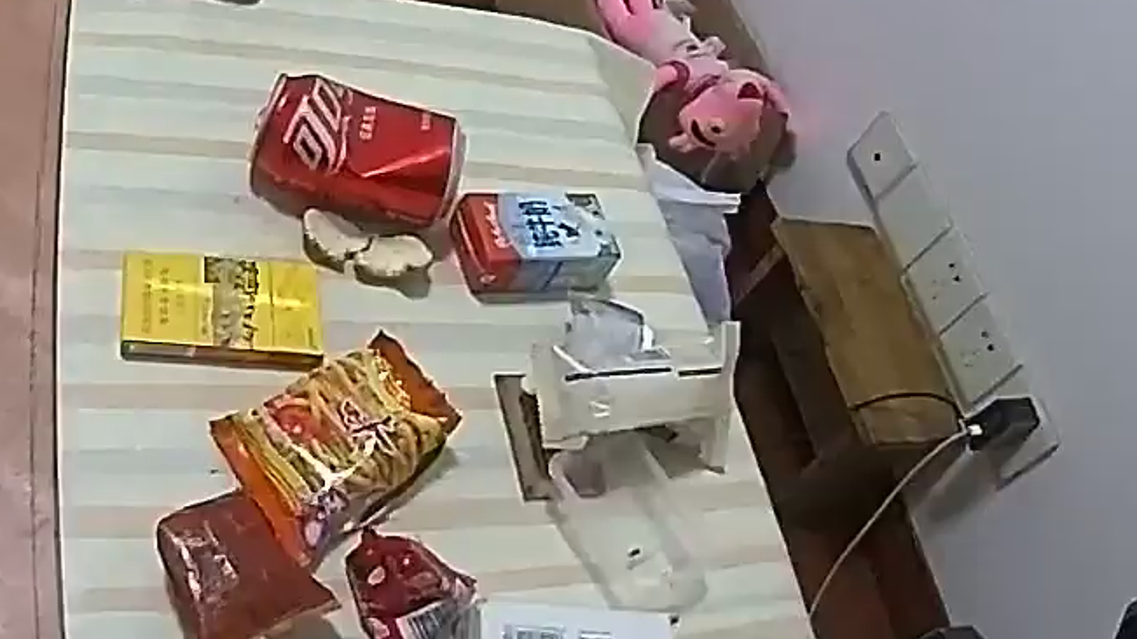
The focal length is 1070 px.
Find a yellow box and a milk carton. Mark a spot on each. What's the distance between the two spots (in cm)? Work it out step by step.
Yellow box: pixel (220, 304), depth ≈ 52.6 cm
Milk carton: pixel (535, 243), depth ≈ 59.5 cm
Offset across the image ≈ 16.5 cm
Depth offset = 59.5 − 52.6 = 6.9 cm
Total distance = √(offset across the image² + depth offset²) = √(16.5² + 6.9²) = 17.9 cm
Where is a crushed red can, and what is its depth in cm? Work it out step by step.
Pixel: (357, 152)
Opposite edges: (257, 133), (459, 173)
Span in the image = √((459 − 257)² + (173 − 133)²) = 206 px
Real span ≈ 11.1 cm
Depth = focal length × real span ÷ span in the image = 1070 × 11.1 ÷ 206 = 57.7 cm
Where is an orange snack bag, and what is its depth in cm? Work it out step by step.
Pixel: (334, 444)
Opposite edges: (297, 379), (390, 508)
Span in the image = √((390 − 297)² + (508 − 379)²) = 159 px
Real span ≈ 7.6 cm
Depth = focal length × real span ÷ span in the image = 1070 × 7.6 ÷ 159 = 51.1 cm
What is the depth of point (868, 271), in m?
1.133
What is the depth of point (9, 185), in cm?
53.4
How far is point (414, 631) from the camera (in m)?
0.462
